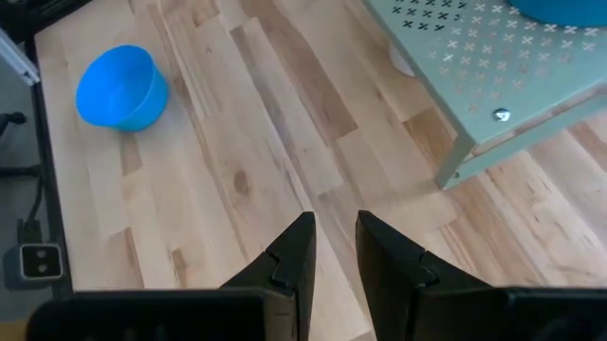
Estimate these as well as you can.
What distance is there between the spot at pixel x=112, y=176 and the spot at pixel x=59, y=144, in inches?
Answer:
4.9 in
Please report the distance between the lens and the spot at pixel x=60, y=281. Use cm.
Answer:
37.9 cm
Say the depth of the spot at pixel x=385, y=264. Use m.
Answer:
0.074 m
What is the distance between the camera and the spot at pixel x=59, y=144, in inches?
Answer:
18.1 in
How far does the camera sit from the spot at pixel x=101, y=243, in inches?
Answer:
15.4 in
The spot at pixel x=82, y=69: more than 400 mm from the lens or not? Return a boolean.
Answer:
true
